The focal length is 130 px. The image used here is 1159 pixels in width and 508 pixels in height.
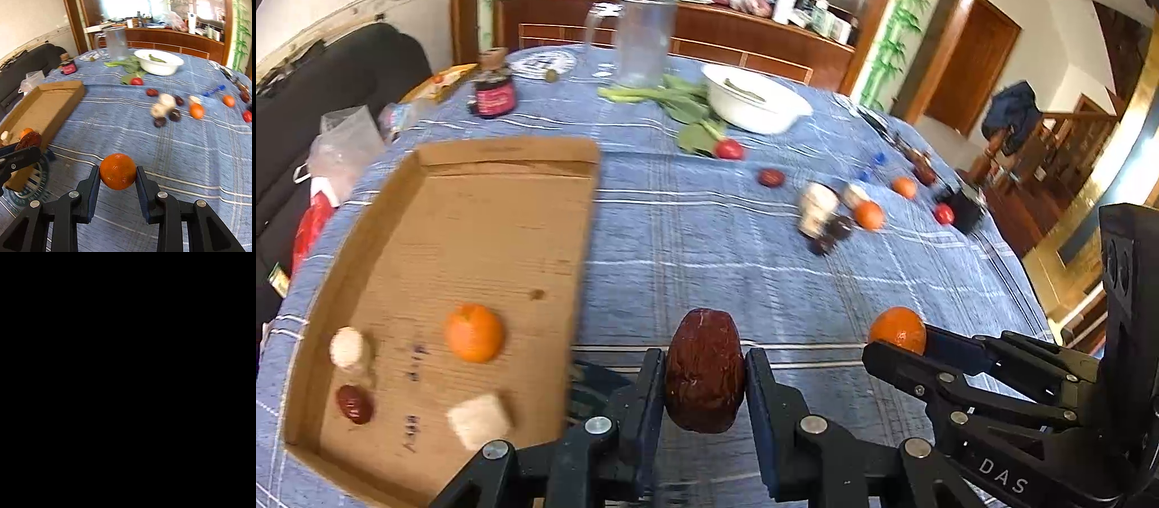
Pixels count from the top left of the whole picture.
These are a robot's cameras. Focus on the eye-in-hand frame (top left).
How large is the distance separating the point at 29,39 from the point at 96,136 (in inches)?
60.45

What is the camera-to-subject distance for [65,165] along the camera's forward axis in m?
0.20

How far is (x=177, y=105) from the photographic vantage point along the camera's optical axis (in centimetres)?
27.8

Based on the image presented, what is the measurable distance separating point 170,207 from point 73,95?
29.6 cm

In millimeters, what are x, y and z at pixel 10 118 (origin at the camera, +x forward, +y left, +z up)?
(283, 347, 31)

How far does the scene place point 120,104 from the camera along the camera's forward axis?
294 millimetres

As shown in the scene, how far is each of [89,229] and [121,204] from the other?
0.06m

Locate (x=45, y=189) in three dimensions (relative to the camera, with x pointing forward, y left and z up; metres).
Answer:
(0.170, 0.133, -0.105)

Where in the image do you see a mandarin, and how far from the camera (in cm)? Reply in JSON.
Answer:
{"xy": [118, 171], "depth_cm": 10.1}

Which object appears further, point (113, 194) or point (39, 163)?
point (39, 163)

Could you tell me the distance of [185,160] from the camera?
0.19 meters

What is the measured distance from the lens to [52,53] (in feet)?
3.44

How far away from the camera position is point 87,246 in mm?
112

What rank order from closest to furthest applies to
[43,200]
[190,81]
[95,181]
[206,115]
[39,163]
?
[95,181] < [43,200] < [39,163] < [206,115] < [190,81]

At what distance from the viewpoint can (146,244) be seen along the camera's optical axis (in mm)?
113

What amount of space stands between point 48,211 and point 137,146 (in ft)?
0.57

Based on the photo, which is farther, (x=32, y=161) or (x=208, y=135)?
(x=208, y=135)

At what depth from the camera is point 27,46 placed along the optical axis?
924 mm
